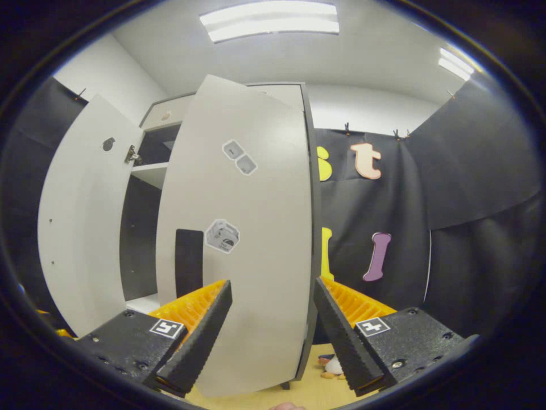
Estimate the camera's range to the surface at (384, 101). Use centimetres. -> Roughly 110.1 centimetres.
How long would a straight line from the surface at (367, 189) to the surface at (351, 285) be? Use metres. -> 0.539 metres or so.
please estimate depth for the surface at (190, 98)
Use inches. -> Somewhere near 16.2 inches.
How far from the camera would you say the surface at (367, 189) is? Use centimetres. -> The camera is 82.4 centimetres from the surface at (367, 189).
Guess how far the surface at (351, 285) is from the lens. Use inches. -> I'd estimate 29.9 inches.
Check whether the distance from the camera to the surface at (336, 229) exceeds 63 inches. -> No.
